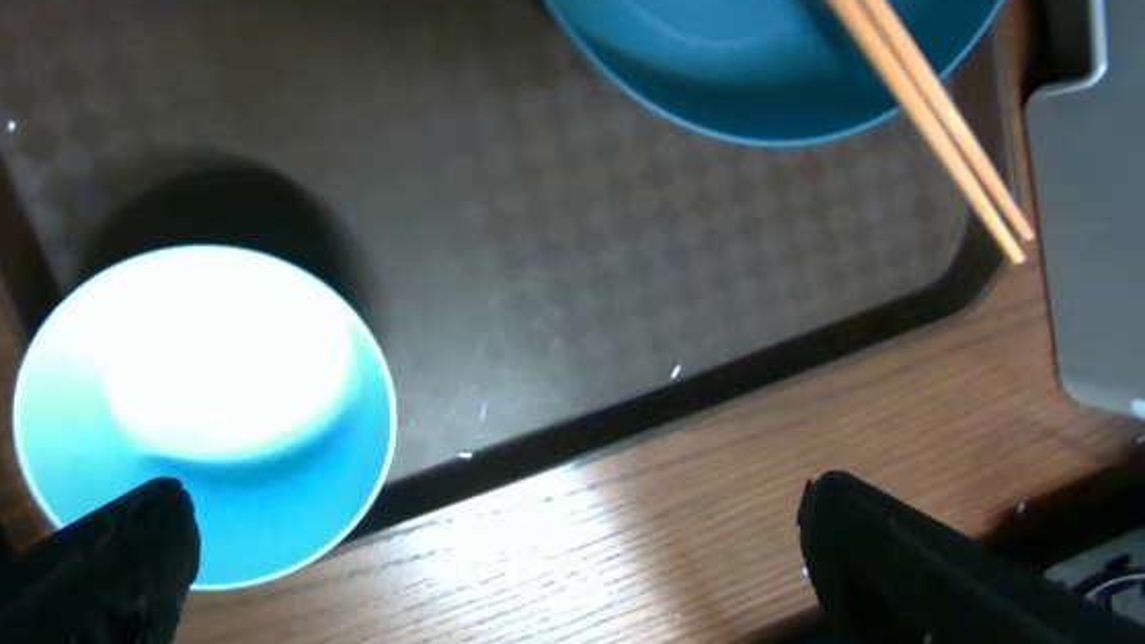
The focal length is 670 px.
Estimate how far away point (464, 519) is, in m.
0.293
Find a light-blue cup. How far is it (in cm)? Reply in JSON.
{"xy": [204, 374], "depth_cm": 25.7}
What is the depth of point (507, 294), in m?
0.276
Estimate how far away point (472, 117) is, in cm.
26.2
